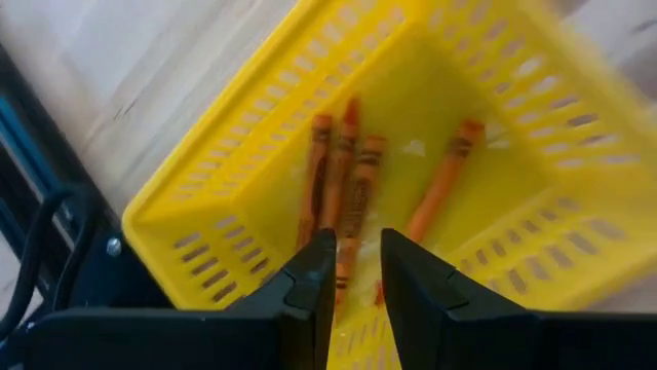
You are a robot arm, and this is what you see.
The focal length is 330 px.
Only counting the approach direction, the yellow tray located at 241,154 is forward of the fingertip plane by 0.042m.
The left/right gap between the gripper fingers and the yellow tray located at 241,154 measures 0.048m to the left.
